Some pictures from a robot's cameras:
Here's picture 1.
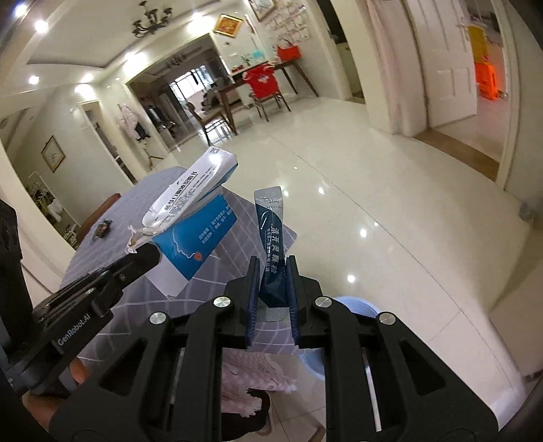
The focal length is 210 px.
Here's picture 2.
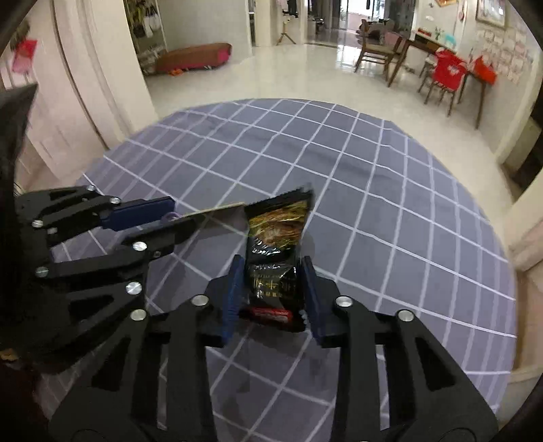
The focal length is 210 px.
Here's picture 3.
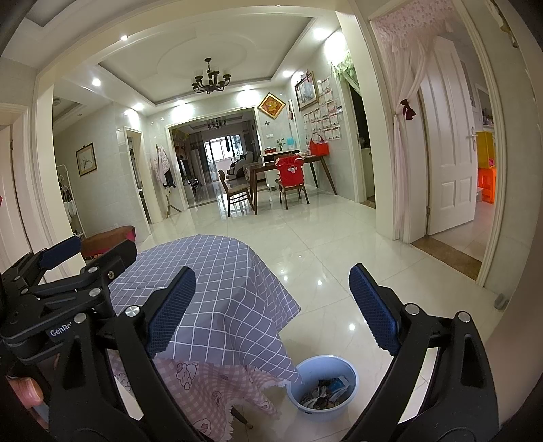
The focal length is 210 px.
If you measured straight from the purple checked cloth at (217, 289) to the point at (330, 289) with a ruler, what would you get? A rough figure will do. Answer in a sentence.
A string stretched from the purple checked cloth at (217, 289) to the point at (330, 289) would measure 1.1 meters.

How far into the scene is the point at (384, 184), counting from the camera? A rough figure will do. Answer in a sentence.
The range from the camera to the point at (384, 184) is 1.6 meters.

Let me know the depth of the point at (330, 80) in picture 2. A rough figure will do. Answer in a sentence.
In camera coordinates, the point at (330, 80) in picture 2 has a depth of 1.9 meters.

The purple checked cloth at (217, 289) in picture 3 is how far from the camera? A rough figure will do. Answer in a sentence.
The distance between the lens and the purple checked cloth at (217, 289) in picture 3 is 0.5 meters.

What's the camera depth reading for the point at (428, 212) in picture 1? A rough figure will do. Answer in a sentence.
The point at (428, 212) in picture 1 has a depth from the camera of 0.8 meters.

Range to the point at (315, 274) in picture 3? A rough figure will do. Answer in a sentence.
Looking through the camera, the point at (315, 274) in picture 3 is about 1.6 meters away.

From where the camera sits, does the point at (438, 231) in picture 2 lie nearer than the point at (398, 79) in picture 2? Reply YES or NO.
YES

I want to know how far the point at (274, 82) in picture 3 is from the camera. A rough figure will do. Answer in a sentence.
The distance from the camera to the point at (274, 82) in picture 3 is 4.0 meters.

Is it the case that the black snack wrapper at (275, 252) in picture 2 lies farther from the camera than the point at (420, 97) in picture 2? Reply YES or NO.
NO

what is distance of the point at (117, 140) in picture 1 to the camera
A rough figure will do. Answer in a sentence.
The point at (117, 140) in picture 1 has a depth from the camera of 3.1 meters.

